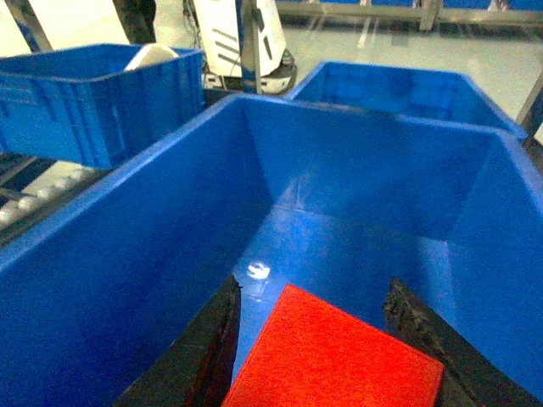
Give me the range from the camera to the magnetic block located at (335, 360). Somewhere near 7.0 cm.
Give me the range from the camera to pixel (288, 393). Somewhere near 6.5 cm.
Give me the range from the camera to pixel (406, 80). Somewhere near 78.3 cm.
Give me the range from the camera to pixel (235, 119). Somewhere near 46.6 cm.
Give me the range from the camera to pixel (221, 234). Somewhere near 46.6 cm.
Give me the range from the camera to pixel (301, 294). Somewhere near 8.4 cm.
